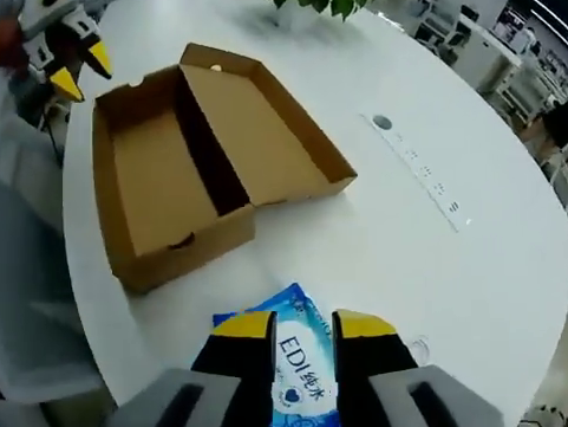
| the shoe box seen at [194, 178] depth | 0.34 m |
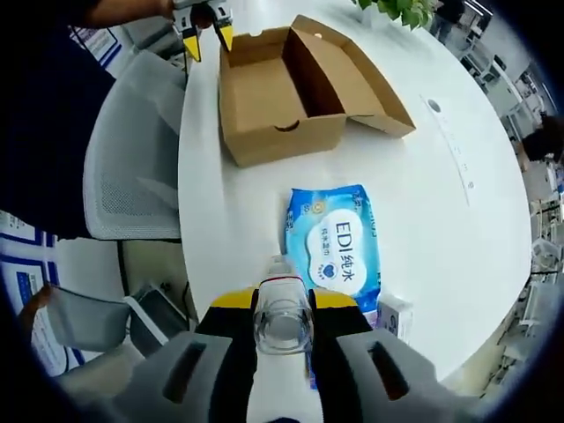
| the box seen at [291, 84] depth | 0.32 m |
